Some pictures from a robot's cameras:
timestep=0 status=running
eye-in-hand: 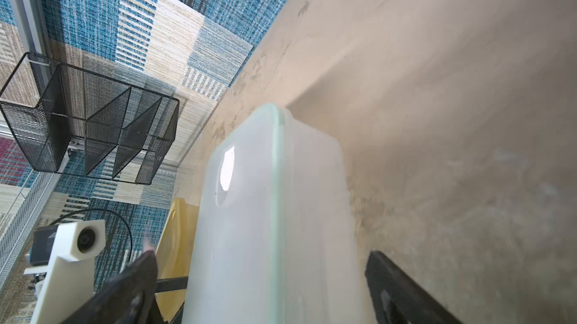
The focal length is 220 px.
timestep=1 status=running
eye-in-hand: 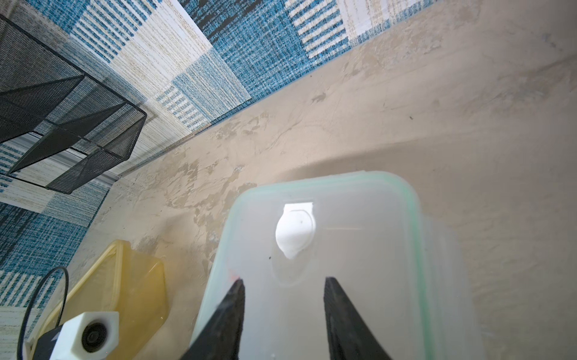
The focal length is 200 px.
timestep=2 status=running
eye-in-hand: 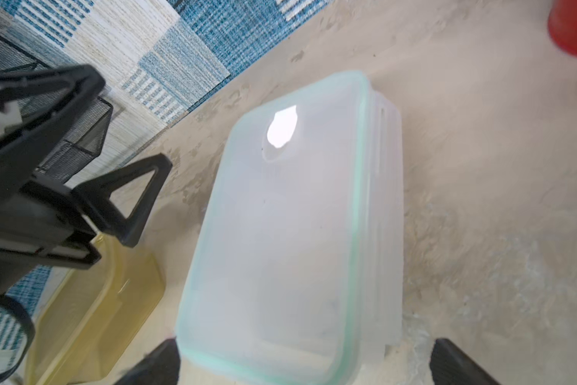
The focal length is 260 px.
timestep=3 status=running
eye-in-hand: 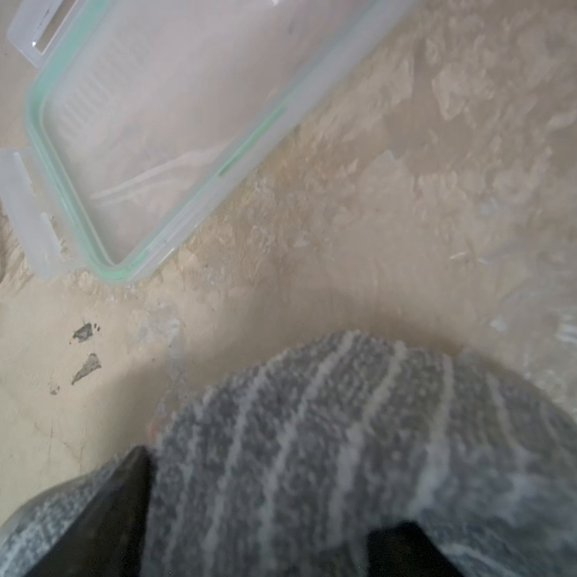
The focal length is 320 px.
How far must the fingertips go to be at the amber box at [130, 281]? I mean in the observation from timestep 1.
24.8 centimeters
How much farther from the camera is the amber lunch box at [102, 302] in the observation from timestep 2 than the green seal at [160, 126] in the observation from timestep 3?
11.3 centimeters
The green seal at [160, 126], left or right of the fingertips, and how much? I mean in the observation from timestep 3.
left 4.4 centimeters
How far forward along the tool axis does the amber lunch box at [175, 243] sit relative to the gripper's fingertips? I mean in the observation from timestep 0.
14.5 centimeters
